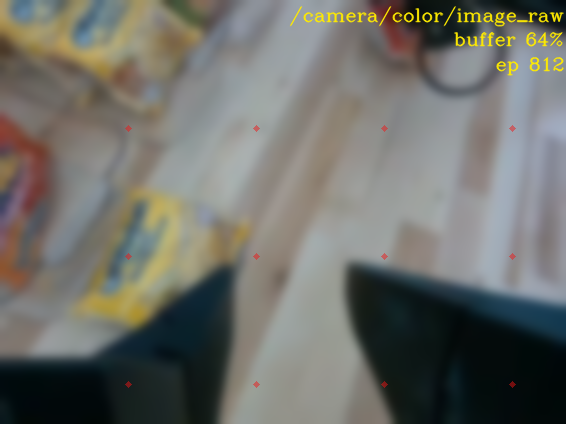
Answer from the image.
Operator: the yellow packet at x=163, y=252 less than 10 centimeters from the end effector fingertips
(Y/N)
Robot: N
